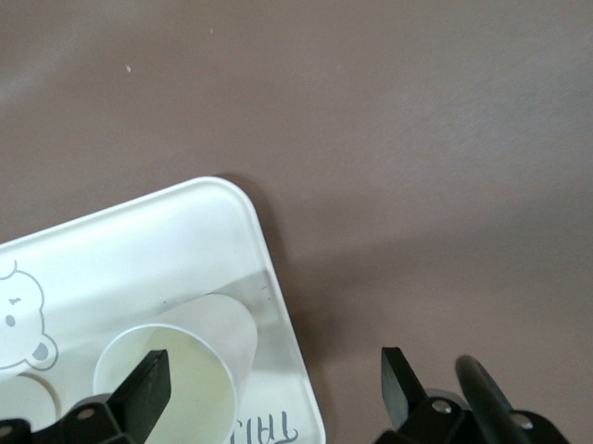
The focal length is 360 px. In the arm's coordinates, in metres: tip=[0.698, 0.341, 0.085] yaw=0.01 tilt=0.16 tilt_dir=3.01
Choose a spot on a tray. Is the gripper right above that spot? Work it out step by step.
Tray: at (139, 249)
Where the gripper would land: (301, 297)
Gap right in the image ≈ -0.117 m
Gap up in the image ≈ 0.034 m
Image right, in the arm's axes = (cos(yaw), sin(yaw)) = (cos(0.01), sin(0.01)) = (1.000, 0.010)
Image up, in the arm's axes = (-sin(yaw), cos(yaw)) = (-0.010, 1.000)
Move = gap right × image right + gap up × image up = -0.117 × (1.000, 0.010) + 0.034 × (-0.010, 1.000) = (-0.117, 0.033) m
Target = tip + move = (0.698, 0.341) + (-0.117, 0.033) = (0.581, 0.374) m
Length of the move = √((-0.117)² + 0.033²) = 0.122 m
Lined up (within 0.02 m)? 0.122 ≥ 0.02, so no
